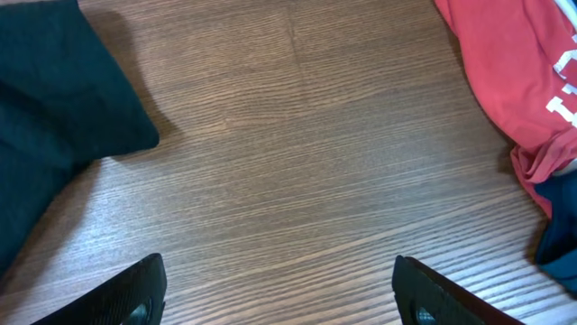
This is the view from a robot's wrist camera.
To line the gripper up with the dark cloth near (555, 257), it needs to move 23.3cm to the right.
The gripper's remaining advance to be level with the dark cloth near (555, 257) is 12.5cm.
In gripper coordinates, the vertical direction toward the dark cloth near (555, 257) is down.
